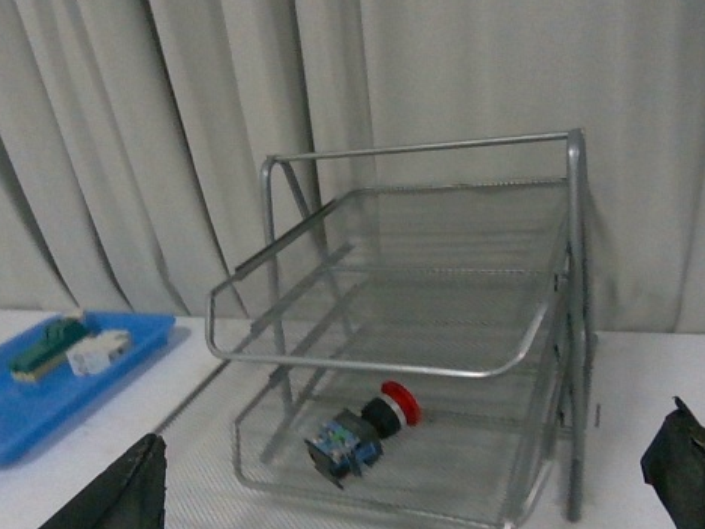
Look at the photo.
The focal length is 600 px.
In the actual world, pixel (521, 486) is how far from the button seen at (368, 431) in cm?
approximately 17.6cm
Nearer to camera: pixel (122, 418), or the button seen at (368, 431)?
the button seen at (368, 431)
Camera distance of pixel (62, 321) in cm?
approximately 89.1cm
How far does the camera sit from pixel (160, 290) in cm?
approximately 89.1cm
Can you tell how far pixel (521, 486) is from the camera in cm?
approximately 35.1cm
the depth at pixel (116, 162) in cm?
approximately 81.1cm
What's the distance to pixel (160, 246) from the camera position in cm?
approximately 86.2cm
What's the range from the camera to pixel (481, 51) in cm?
approximately 59.7cm
